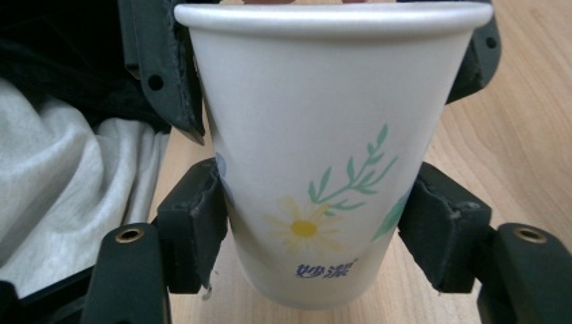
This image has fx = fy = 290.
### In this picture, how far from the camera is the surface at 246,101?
roughly 2.2 in

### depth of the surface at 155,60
roughly 3.1 in

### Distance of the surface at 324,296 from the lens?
roughly 3.5 in

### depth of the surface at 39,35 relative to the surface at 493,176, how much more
roughly 2.6 in

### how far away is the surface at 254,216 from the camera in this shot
roughly 3.0 in

